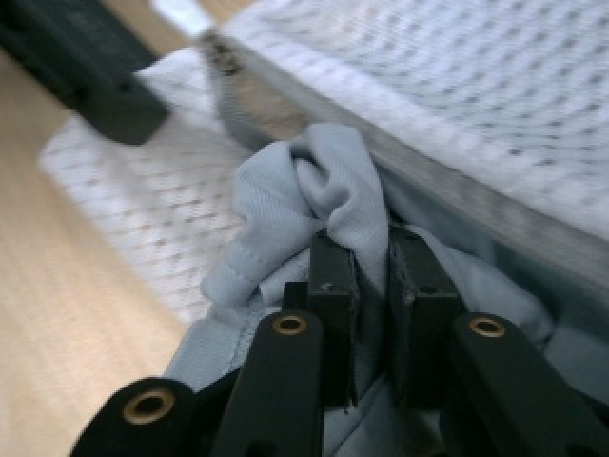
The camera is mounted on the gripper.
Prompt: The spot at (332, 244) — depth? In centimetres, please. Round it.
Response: The camera is 9 centimetres from the spot at (332, 244).

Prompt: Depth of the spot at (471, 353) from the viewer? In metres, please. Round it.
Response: About 0.06 metres.

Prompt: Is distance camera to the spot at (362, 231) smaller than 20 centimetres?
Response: Yes.

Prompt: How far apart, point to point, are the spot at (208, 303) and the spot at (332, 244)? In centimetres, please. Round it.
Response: roughly 5 centimetres

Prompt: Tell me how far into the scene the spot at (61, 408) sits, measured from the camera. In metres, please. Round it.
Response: Maybe 0.13 metres.

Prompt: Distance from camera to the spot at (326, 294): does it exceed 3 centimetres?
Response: Yes.

